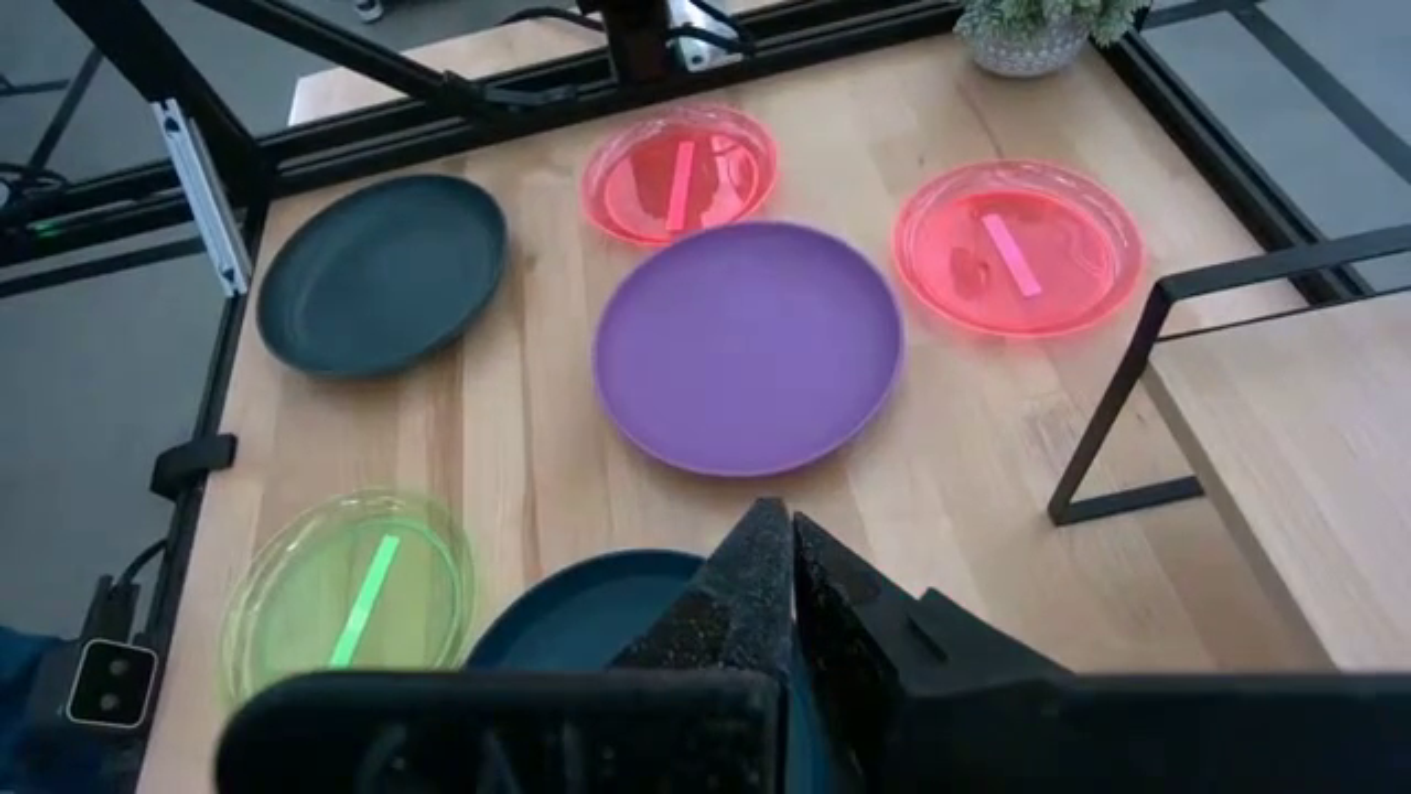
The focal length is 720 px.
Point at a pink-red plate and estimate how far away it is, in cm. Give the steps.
Location: (1017, 241)
Edge pixels: (894, 249), (1143, 249)
Apparent size = 1143 − 894 = 249 px
True size ≈ 15.9 cm
Depth = focal length × true size ÷ apparent size = 720 × 15.9 ÷ 249 = 46.0 cm
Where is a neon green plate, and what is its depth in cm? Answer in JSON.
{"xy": [356, 594], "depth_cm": 42.4}
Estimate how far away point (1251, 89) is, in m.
1.66
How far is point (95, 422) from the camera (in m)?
1.66
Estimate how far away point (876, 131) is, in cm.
56.3
